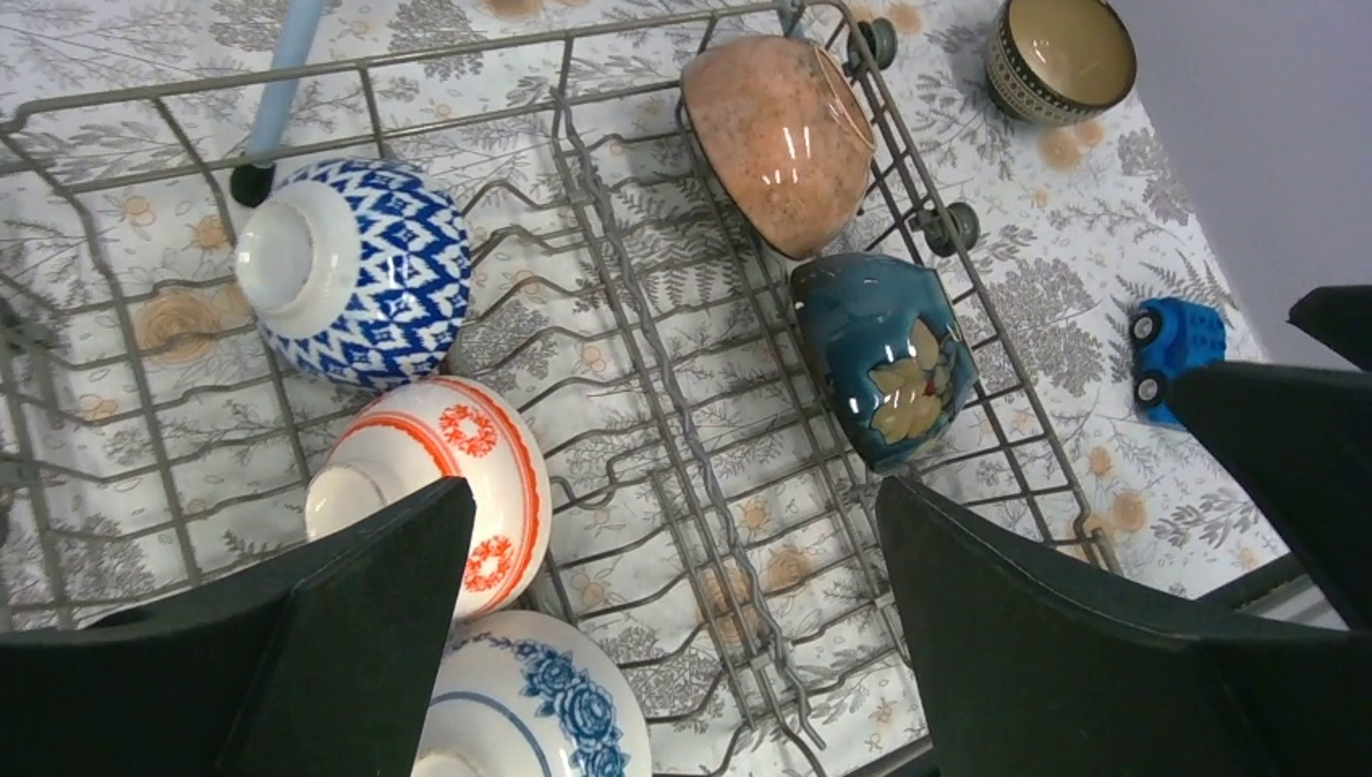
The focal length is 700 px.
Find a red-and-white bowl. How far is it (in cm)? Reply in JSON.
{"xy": [499, 486], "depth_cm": 28.6}
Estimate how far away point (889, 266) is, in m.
0.349
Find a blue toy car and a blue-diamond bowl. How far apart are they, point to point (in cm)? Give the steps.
Blue toy car: at (1178, 343), depth ≈ 49.0 cm
Blue-diamond bowl: at (355, 269), depth ≈ 29.0 cm
Offset across the image ≈ 48.9 cm
Depth offset = 49.0 - 29.0 = 20.0 cm
Total distance = sqrt(offset across the image^2 + depth offset^2) = sqrt(48.9^2 + 20.0^2) = 52.8 cm
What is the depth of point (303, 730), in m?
0.083
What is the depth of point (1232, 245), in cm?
57.3
